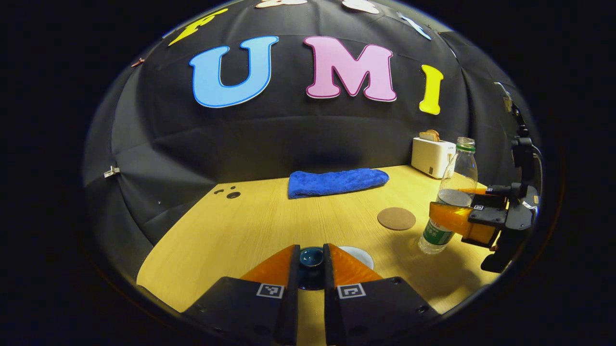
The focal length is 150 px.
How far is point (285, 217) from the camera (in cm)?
37.0
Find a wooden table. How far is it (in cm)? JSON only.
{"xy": [250, 225], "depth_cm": 33.6}
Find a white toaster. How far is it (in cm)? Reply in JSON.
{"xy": [431, 155], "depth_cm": 47.2}
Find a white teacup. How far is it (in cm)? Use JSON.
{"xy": [359, 255], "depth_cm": 18.2}
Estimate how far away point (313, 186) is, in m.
0.51
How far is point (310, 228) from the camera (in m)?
0.33
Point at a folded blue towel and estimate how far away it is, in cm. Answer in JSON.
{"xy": [337, 181], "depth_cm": 53.4}
